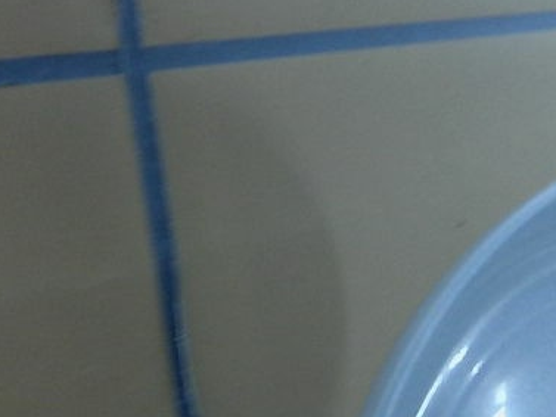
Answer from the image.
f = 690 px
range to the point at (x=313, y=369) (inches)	11.8
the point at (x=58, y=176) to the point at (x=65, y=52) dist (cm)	4.7
